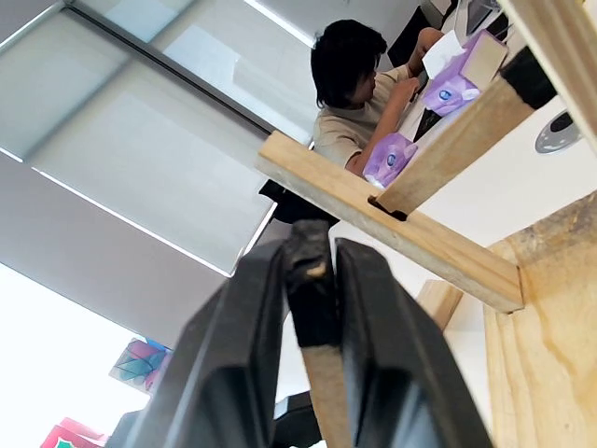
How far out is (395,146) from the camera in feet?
2.109

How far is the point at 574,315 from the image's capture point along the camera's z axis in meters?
0.155

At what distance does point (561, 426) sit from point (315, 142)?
40.55 inches

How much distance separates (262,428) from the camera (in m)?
0.063

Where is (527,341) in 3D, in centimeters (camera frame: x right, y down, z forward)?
(13.7, 6.3, 17.2)

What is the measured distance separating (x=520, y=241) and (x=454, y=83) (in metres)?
0.407

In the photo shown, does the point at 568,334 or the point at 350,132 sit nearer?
the point at 568,334

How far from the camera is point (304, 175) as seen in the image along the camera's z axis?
20.6 cm

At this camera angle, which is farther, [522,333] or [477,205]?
[477,205]

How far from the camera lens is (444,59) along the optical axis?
0.526m

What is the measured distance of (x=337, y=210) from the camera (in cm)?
20.6

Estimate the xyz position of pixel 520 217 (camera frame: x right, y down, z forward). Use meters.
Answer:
(0.200, -0.018, 0.260)

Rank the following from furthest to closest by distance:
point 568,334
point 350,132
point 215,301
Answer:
point 350,132, point 568,334, point 215,301

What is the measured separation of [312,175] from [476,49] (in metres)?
0.473

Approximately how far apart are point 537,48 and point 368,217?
0.383 ft

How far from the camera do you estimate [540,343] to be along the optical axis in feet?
0.537

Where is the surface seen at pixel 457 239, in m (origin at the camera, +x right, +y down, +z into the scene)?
(0.111, 0.001, 0.203)

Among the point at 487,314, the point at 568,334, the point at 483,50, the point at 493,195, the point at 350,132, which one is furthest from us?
the point at 350,132

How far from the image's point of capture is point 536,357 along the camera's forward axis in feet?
0.529

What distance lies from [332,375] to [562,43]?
0.151 metres

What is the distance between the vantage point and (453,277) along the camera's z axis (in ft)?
0.634

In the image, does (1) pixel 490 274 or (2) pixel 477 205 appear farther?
(2) pixel 477 205

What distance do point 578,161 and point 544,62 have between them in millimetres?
182
